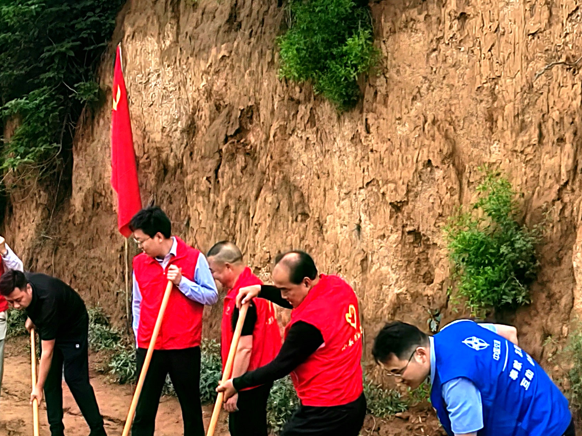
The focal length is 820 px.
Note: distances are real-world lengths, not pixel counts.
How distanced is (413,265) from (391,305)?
1.21 feet

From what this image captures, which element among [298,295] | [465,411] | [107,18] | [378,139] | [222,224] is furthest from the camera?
[107,18]

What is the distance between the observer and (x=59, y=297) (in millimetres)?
6343

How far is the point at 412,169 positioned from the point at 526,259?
4.34ft

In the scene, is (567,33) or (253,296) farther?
(567,33)

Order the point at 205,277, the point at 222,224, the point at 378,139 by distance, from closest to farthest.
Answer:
the point at 205,277 → the point at 378,139 → the point at 222,224

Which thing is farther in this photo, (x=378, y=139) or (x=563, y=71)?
(x=378, y=139)

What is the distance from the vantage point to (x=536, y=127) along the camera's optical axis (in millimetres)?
5940

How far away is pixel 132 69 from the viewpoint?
966 centimetres

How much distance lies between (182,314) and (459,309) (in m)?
2.04

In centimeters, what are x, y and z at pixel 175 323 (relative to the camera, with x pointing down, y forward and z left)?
(73, 552, 79)

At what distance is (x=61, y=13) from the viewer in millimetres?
10536

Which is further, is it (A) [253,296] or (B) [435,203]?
(B) [435,203]

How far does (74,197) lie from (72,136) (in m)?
0.81

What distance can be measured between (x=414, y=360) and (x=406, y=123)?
3.53 m

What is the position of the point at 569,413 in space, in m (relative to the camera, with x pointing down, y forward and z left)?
(0.88, 3.69, -1.23)

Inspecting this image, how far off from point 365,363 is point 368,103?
7.08 ft

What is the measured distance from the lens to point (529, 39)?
6085 mm

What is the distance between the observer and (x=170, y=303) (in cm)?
552

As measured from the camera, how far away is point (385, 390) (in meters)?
6.40

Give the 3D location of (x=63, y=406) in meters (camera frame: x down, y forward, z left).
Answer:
(1.92, 8.02, 2.32)

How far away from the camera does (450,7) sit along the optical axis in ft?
21.7

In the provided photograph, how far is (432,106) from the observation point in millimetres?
6612
